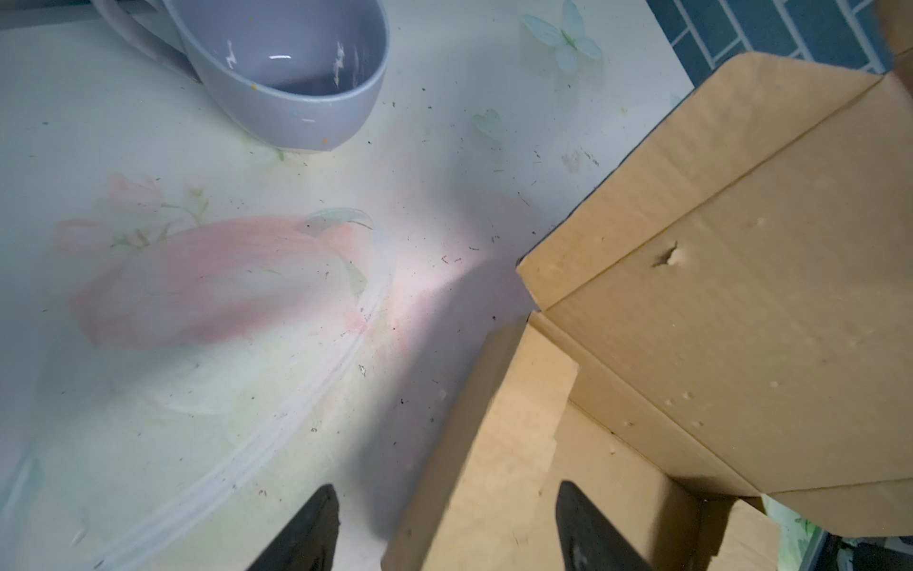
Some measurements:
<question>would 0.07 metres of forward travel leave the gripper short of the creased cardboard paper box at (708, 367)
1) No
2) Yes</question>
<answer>2</answer>
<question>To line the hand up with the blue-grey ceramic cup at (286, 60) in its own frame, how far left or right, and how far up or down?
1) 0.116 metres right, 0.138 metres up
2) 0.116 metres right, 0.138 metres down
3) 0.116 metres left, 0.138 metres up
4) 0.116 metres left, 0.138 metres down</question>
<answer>3</answer>
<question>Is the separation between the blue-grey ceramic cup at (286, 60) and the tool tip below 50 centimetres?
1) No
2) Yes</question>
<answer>2</answer>
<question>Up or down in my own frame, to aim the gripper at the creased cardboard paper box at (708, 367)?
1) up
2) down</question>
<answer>2</answer>
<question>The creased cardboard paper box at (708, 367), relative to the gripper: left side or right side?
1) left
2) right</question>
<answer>2</answer>
